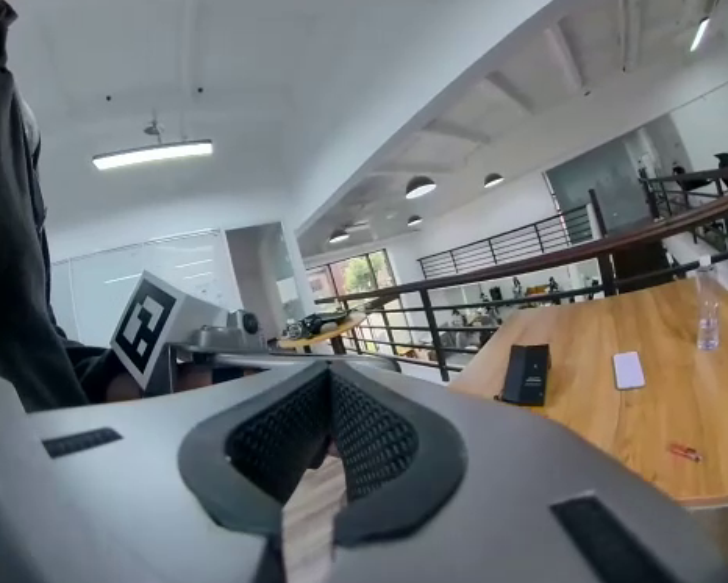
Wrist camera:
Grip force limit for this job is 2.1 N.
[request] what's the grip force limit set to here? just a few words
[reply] 2.1 N
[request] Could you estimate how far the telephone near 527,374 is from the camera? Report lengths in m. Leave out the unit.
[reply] 0.63
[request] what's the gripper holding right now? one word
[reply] Nothing
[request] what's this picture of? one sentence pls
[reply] A tilted wide-angle view from a grey gripper with black textured jaws, looking over a wooden table in an office with railings behind it.
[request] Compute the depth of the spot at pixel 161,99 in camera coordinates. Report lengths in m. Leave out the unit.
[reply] 1.54
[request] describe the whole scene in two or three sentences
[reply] The camera looks past a grey gripper body toward a wooden table with a black box, a phone-like white slab, a small red item and a clear bottle on it. A black-and-white square marker is on the left next to someone in dark clothing. Behind are dark metal railings, hanging lamps, white walls and a window with greenery outside.
